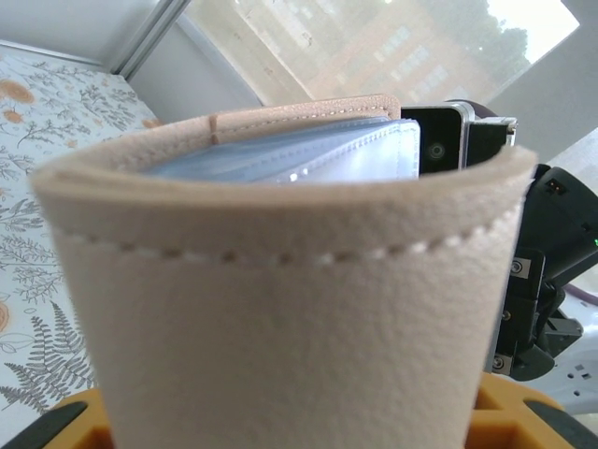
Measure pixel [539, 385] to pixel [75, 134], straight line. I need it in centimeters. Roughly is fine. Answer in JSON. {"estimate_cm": 66}
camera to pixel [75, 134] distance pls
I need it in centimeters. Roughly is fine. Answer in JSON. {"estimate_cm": 51}
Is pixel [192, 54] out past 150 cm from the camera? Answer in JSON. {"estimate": false}
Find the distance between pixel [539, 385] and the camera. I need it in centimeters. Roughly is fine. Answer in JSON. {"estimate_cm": 40}
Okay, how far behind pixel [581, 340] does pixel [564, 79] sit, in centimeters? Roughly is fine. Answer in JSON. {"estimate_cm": 32}
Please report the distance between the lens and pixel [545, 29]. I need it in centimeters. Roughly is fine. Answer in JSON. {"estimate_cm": 62}
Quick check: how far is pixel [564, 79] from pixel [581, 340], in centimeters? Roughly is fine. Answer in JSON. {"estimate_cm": 53}
